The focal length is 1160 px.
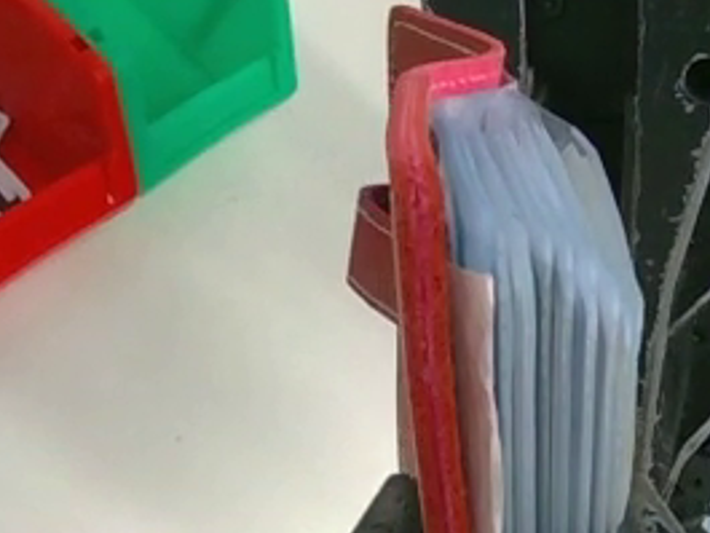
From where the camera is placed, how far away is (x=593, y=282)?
9.4 cm

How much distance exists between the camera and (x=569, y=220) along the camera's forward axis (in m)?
0.10

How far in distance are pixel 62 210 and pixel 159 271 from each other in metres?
0.07

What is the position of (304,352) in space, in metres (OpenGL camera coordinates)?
(-0.023, -0.044, -0.593)

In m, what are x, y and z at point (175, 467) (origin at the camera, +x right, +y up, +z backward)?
(-0.078, -0.091, -0.533)

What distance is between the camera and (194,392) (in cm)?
55.4

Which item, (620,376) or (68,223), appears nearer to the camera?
(620,376)

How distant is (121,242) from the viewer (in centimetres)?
57.5

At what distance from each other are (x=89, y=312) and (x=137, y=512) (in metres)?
0.10

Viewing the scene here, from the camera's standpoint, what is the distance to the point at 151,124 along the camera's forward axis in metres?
0.56

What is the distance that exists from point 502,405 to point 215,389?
47.6 cm

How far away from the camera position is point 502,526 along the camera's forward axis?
0.10 meters

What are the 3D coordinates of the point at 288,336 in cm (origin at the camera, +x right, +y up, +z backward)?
(-3.1, -3.6, -59.3)

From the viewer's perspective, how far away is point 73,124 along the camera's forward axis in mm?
544

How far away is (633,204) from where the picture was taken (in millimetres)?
195

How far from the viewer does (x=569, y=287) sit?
92 mm

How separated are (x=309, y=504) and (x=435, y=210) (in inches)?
18.74

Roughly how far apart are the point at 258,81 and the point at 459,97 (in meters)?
0.51
